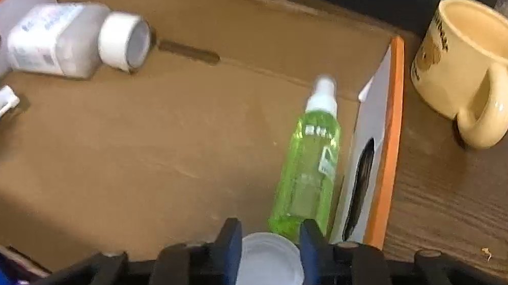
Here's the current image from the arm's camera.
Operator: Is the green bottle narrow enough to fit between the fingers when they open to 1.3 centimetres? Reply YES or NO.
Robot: NO
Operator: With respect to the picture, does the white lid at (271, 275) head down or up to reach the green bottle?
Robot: up
